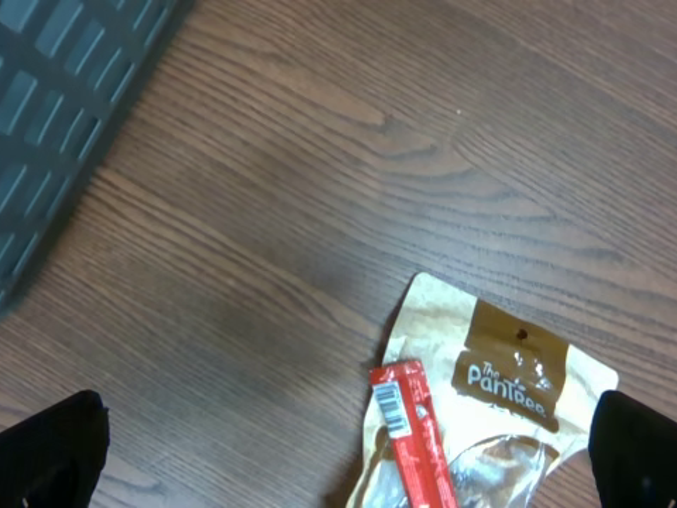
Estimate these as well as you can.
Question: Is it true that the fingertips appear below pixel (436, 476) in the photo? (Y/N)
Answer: N.

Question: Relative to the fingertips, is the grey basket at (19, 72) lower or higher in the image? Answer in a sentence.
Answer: In the image, the grey basket at (19, 72) appears higher than the fingertips.

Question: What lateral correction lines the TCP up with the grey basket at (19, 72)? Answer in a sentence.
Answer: That's 12.2 cm left.

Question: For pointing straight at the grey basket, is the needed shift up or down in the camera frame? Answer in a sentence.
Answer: I'd say up.

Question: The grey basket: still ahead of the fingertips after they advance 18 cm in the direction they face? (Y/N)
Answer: N

